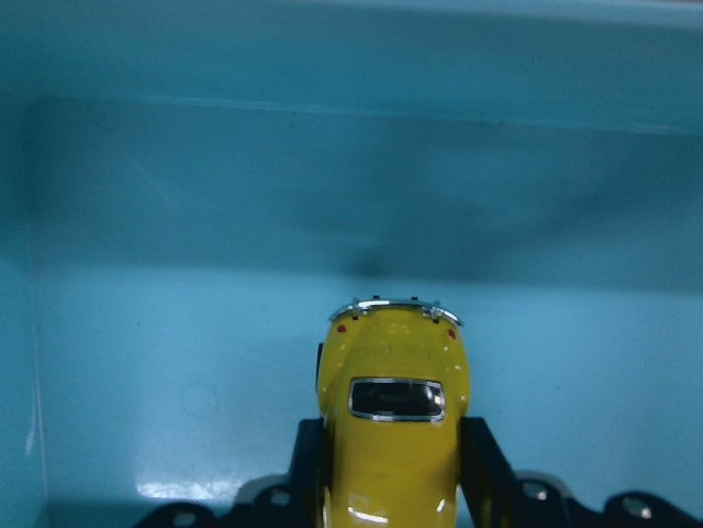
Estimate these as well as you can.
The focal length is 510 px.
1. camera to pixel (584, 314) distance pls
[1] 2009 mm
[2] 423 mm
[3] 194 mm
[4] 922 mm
3
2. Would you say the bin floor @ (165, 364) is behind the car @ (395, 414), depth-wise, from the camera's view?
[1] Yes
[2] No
1
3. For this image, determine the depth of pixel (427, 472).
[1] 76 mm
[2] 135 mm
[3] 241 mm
2
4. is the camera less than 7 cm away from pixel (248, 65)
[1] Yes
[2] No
2
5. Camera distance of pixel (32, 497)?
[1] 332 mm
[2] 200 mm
2
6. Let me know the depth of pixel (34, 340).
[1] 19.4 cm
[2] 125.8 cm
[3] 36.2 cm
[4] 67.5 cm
1
